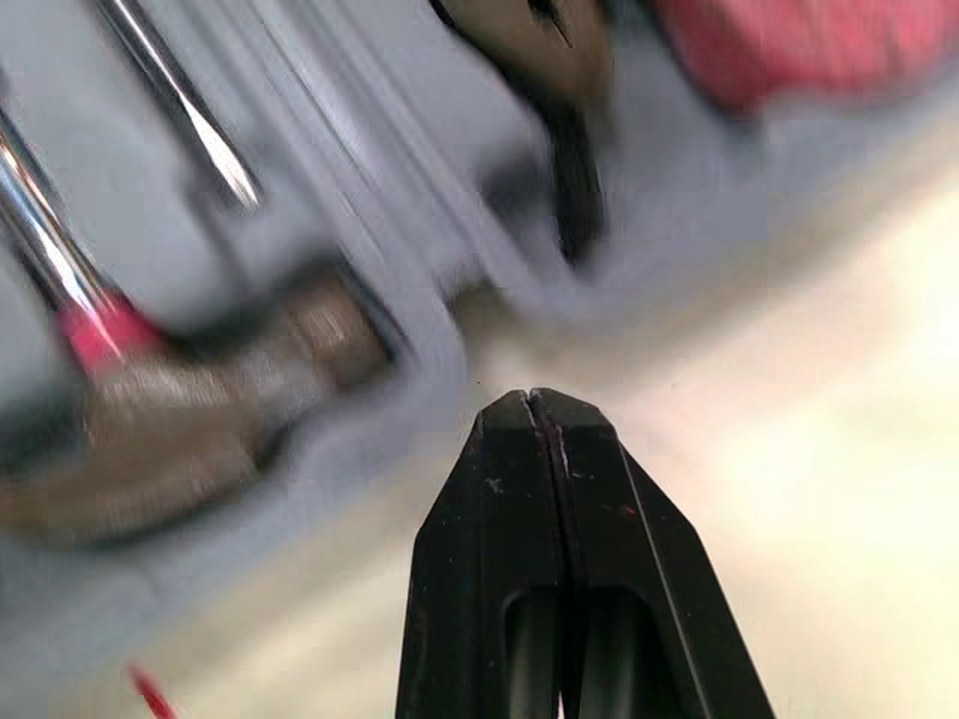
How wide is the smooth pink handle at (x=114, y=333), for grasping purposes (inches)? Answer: roughly 0.5 inches
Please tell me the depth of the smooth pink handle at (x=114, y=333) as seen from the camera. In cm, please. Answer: roughly 9.6 centimetres
